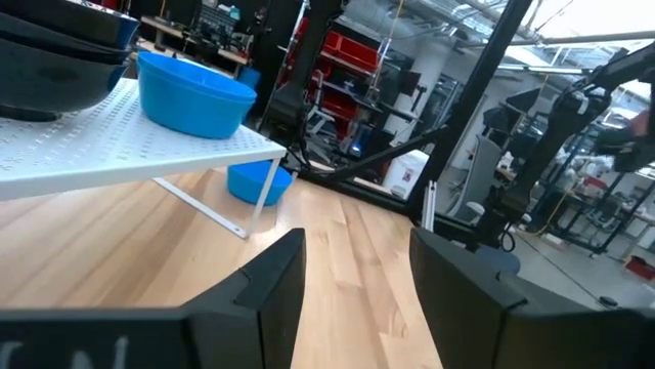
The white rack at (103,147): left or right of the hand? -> For alignment with the white rack at (103,147), the direction of travel is left.
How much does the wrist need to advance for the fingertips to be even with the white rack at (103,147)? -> In the pointing direction, the distance still to close between the jaws and the white rack at (103,147) is 13.1 cm.
